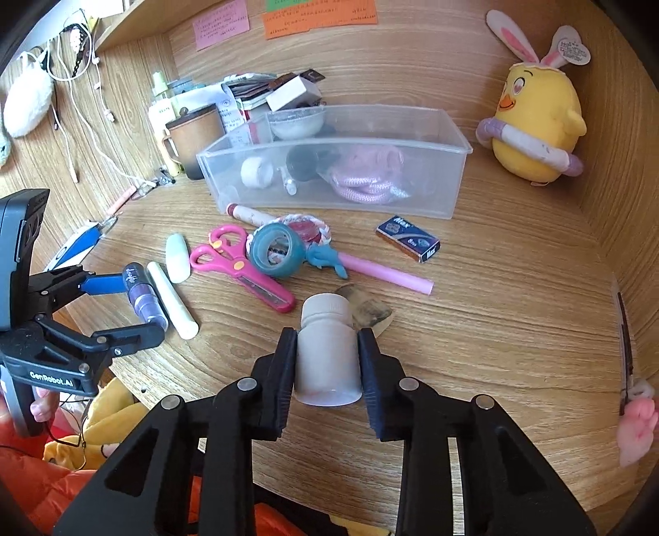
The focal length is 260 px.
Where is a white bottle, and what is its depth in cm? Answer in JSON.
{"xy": [328, 378], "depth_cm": 9.1}
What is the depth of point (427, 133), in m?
0.28
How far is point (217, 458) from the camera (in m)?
0.04
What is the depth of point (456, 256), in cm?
18.3
